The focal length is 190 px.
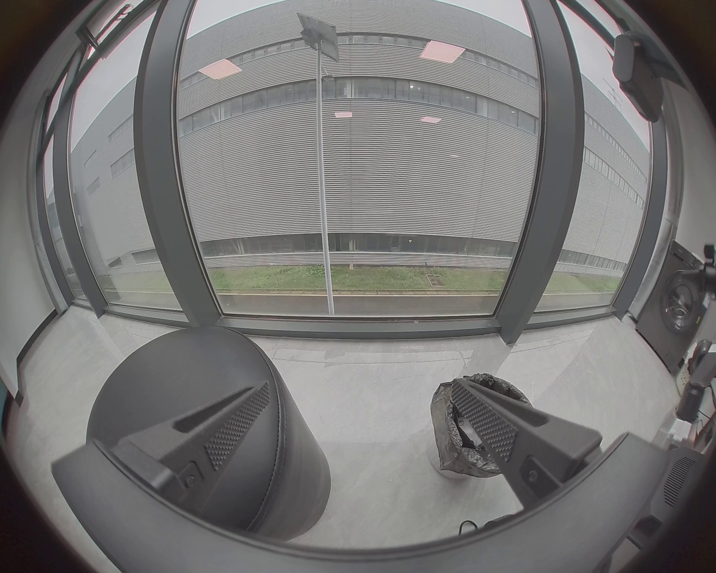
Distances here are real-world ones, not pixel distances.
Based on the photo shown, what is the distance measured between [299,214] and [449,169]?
548 millimetres

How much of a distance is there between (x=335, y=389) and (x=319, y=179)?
0.717 meters

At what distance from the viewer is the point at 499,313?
2.695ft

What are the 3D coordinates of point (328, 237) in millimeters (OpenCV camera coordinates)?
(-109, -188, 695)

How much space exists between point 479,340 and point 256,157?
1.169 m

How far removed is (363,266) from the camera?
75.4 centimetres

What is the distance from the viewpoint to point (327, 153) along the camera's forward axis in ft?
1.792

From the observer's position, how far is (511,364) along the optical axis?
0.663 metres

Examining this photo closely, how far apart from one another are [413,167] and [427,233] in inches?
9.52

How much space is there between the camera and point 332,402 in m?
0.582

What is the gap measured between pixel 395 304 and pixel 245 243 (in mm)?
678

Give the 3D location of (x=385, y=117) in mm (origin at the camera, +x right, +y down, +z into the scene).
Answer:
(84, -538, 482)

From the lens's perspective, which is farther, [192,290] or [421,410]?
[192,290]

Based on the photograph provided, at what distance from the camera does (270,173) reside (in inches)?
22.52

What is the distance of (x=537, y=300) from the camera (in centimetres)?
62.3

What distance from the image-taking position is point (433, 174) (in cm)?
57.2

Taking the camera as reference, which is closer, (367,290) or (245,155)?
(245,155)

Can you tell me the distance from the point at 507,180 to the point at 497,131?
0.186 meters

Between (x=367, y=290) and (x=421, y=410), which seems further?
(x=367, y=290)

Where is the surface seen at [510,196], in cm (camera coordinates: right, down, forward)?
(58.8, -35.6, 58.5)

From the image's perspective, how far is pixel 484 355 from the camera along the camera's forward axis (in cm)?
71.9
